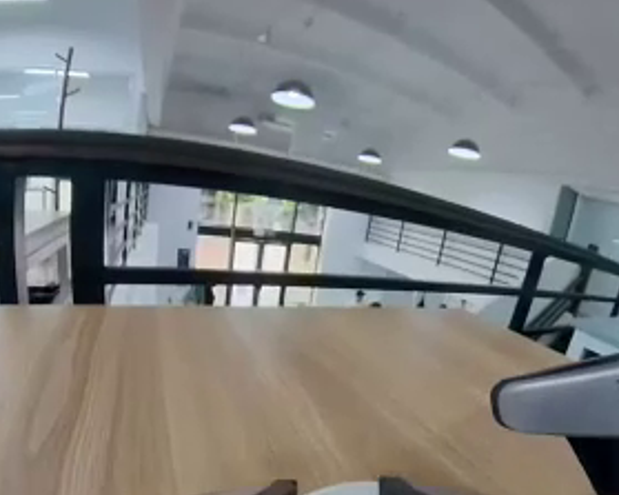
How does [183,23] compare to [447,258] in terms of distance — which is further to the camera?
[447,258]

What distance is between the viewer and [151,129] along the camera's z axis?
7306mm

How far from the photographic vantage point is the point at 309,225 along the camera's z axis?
8.916 metres

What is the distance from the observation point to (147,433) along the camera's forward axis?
23.6cm

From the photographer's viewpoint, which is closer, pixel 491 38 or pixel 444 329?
pixel 444 329

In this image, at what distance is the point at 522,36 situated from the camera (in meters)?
3.881

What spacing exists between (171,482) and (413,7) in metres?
5.366

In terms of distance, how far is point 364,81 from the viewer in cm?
605.3

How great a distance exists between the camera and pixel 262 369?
0.370 m

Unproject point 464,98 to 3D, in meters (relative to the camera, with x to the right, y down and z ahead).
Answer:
(2.958, -3.028, 6.150)

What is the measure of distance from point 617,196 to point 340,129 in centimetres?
609.7

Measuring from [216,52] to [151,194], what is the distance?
3473 mm

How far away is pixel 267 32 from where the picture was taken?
16.687 ft

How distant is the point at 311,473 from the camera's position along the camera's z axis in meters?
0.219

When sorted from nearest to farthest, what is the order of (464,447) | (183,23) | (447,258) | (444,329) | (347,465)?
(347,465), (464,447), (444,329), (183,23), (447,258)

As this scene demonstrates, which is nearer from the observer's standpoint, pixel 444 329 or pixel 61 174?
pixel 61 174

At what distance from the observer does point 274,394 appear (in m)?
0.324

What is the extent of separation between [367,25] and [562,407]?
5494mm

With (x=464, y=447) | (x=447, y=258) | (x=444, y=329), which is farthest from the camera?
(x=447, y=258)

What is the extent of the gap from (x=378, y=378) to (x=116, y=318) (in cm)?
37.5

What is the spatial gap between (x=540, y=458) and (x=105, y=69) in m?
6.096

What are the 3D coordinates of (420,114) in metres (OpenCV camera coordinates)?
(2.407, -3.047, 7.257)

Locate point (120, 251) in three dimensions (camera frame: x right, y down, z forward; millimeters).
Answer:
(-1580, -5, 2690)
